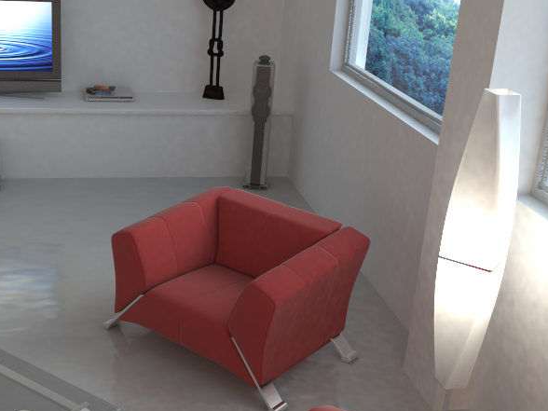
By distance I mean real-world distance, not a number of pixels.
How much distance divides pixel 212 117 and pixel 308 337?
335 cm

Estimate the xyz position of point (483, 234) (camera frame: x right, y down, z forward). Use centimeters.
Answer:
(86, 12, 351)

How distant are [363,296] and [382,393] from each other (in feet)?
3.72

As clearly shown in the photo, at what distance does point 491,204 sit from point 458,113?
766mm

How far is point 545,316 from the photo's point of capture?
3.77m

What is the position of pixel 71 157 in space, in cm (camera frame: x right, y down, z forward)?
(-180, -43, 721)

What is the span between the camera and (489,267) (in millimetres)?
3535

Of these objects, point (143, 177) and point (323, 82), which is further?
point (143, 177)

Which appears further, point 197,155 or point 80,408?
point 197,155

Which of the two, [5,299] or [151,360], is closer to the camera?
[151,360]

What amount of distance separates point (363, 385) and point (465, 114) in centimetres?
158

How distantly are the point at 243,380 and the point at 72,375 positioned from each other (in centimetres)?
93

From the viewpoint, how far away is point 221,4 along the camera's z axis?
741 centimetres

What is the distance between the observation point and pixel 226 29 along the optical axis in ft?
25.4

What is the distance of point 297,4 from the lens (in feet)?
24.2

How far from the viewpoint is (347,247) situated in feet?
15.0

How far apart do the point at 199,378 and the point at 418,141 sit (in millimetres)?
1897

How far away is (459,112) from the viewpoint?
4.07 metres

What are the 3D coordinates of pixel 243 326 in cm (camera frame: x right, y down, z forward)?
(-15, 61, 416)

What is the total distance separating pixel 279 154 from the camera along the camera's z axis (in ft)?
25.2

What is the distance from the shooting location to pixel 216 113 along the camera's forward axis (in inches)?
289

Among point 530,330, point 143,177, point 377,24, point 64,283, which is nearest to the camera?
point 530,330

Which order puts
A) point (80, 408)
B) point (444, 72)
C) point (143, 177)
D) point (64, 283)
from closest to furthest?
point (80, 408), point (444, 72), point (64, 283), point (143, 177)
